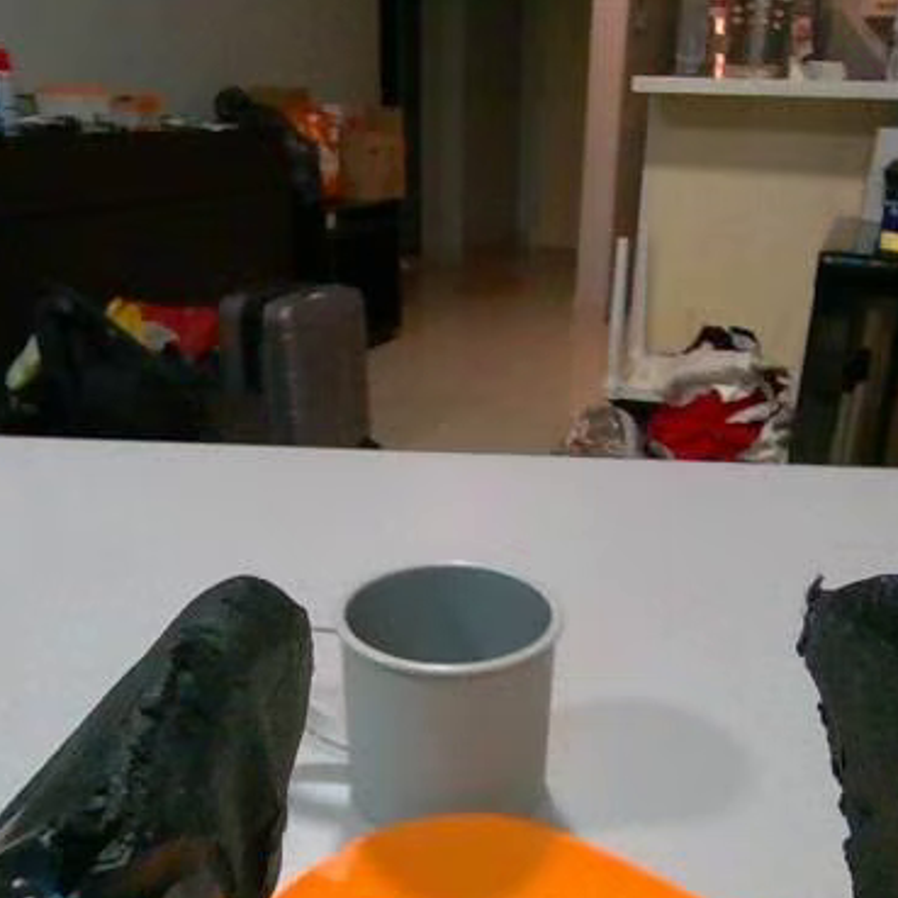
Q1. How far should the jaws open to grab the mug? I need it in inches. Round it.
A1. 3 inches or so.

